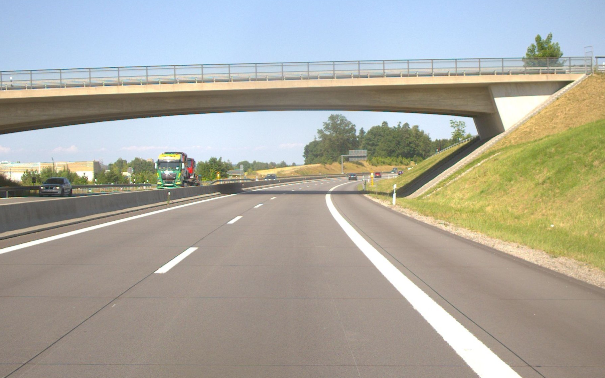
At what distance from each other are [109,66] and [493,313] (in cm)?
6754

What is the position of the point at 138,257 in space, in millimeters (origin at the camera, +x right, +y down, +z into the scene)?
(-2920, 1206, 20370)

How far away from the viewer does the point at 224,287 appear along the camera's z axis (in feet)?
51.4

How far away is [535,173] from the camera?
54083mm

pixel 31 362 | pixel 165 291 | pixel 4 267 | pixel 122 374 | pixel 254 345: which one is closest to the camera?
pixel 122 374

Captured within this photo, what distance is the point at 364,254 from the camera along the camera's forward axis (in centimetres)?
2166

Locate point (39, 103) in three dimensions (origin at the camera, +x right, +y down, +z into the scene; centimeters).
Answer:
(-1813, -589, 7869)

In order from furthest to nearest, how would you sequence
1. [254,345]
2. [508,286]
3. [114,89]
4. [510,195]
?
[114,89]
[510,195]
[508,286]
[254,345]

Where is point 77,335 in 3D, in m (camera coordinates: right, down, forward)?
(-2.09, 1.36, 10.63)

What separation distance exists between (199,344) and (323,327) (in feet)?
5.58

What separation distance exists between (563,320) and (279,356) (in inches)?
155

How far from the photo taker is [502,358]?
9.57m

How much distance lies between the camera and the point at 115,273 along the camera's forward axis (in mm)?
16898

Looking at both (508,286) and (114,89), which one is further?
(114,89)

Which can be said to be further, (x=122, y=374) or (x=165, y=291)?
(x=165, y=291)

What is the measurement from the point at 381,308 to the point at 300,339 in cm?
257

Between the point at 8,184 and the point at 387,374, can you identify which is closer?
the point at 387,374

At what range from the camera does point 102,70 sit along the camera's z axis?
7765cm

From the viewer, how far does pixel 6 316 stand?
1192 cm

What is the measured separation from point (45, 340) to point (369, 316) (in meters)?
3.63

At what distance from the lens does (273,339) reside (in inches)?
415

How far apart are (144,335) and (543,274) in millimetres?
8746

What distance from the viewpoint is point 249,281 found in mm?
16097
